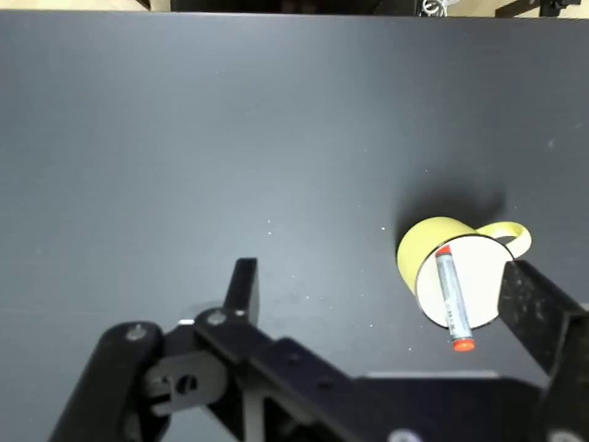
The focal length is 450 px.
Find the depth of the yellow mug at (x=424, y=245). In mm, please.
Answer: About 426 millimeters from the camera.
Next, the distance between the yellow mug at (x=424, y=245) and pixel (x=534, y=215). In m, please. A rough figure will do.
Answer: About 0.15 meters apart.
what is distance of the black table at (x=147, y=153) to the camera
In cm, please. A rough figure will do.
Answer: It's about 45 centimeters away.
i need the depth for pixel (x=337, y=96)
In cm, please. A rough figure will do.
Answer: The depth is 44 centimeters.
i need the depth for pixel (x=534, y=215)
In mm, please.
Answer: 489 millimeters from the camera.
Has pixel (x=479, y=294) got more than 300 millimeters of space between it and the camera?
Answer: yes
